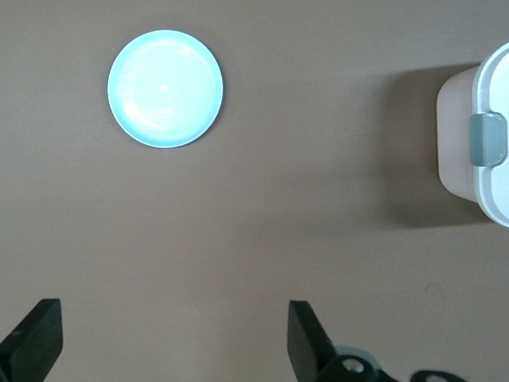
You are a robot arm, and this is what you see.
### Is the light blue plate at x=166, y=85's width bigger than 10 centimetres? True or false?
true

